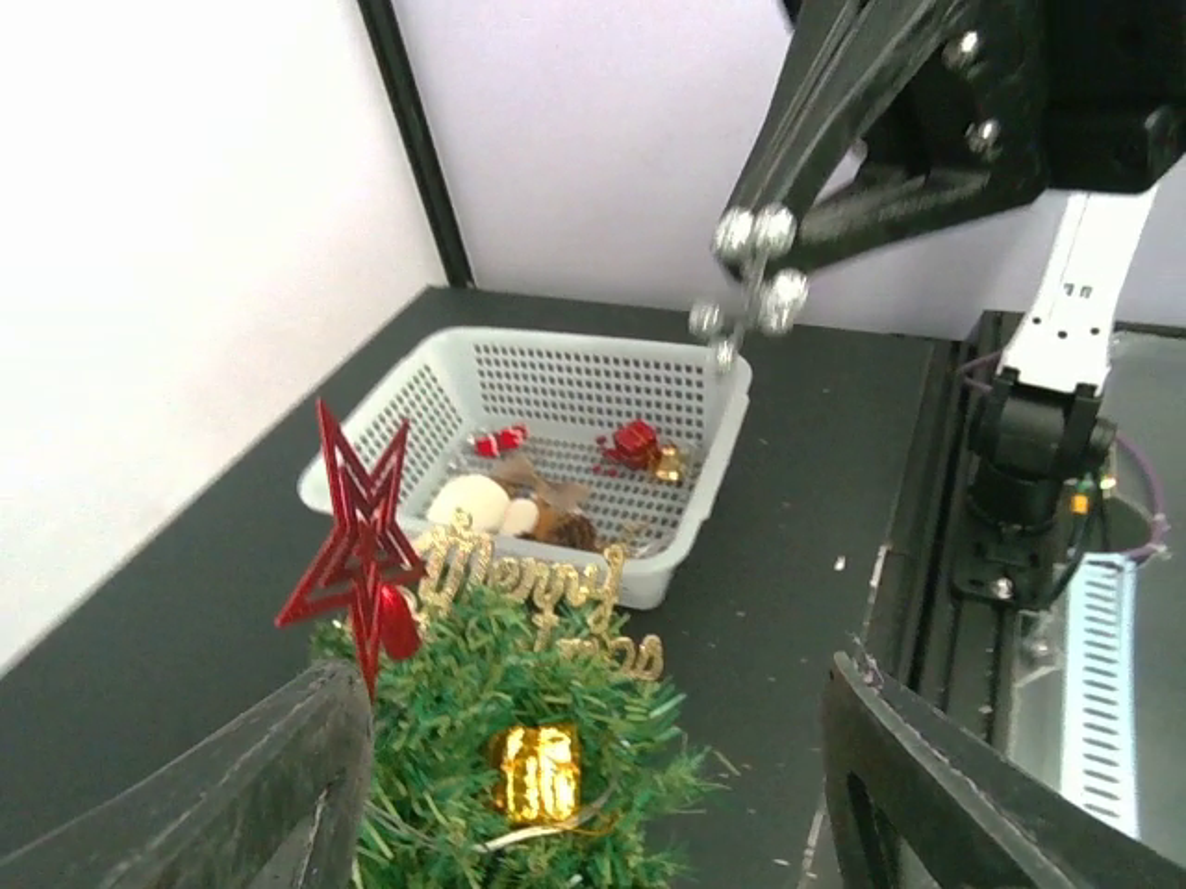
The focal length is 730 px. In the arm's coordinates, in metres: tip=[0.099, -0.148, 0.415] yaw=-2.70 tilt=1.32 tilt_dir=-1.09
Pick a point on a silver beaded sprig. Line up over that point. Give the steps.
Silver beaded sprig: at (751, 239)
Spot straight below the gripper: below the picture
Gap right in the picture ~ 0.035 m
Gap up in the picture ~ 0.099 m
Picture right, in the arm's axes = (cos(yaw), sin(yaw)) = (cos(-2.70), sin(-2.70)) = (-0.904, -0.427)
Picture up, in the arm's axes = (-sin(yaw), cos(yaw)) = (0.427, -0.904)
Move = gap right * picture right + gap up * picture up = 0.035 * (-0.904, -0.427) + 0.099 * (0.427, -0.904) = (0.011, -0.104) m
Goal = tip + move = (0.099, -0.148) + (0.011, -0.104) = (0.110, -0.252) m
Length of the move = sqrt(0.011**2 + (-0.104)**2) = 0.105 m
Lined up before the move (within 0.02 m)? 0.105 >= 0.02, so no
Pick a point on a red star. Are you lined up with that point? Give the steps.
Red star: at (360, 569)
Spot straight below the gripper: below the picture
Gap right in the picture ~ -0.081 m
Gap up in the picture ~ 0.085 m
Picture right, in the arm's axes = (cos(yaw), sin(yaw)) = (cos(-2.70), sin(-2.70)) = (-0.904, -0.427)
Picture up, in the arm's axes = (-sin(yaw), cos(yaw)) = (0.427, -0.904)
Move = gap right * picture right + gap up * picture up = -0.081 * (-0.904, -0.427) + 0.085 * (0.427, -0.904) = (0.110, -0.042) m
Goal = tip + move = (0.099, -0.148) + (0.110, -0.042) = (0.209, -0.190) m
Length of the move = sqrt(0.110**2 + (-0.042)**2) = 0.118 m
Lined up (within 0.02 m)? 0.118 >= 0.02, so no
